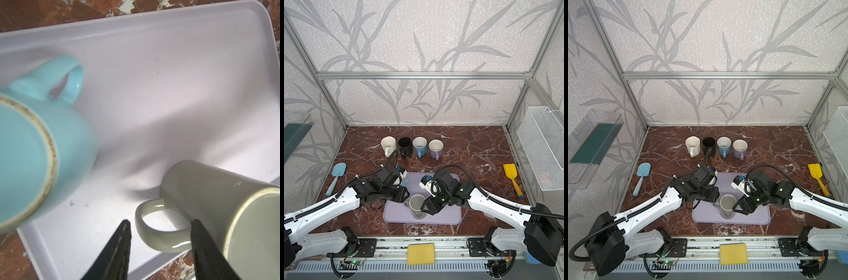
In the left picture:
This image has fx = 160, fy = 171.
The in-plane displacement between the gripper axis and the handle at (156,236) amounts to 0 centimetres to the left and 3 centimetres down.
